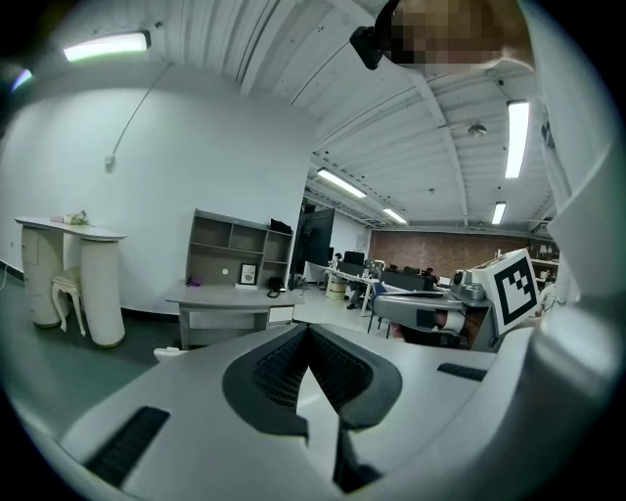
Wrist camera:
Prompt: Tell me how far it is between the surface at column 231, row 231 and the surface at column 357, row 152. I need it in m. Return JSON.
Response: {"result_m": 2.365}

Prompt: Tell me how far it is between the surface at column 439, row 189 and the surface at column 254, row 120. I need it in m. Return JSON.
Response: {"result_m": 3.621}

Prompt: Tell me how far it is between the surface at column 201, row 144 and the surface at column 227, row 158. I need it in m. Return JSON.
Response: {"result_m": 0.270}

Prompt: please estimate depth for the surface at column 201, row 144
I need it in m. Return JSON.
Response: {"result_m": 0.950}

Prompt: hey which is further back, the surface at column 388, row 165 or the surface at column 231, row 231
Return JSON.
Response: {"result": "surface at column 388, row 165"}

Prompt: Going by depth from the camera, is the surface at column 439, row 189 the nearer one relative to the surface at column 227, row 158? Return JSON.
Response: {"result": false}

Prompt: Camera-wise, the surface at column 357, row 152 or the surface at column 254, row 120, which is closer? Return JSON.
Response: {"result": "surface at column 254, row 120"}

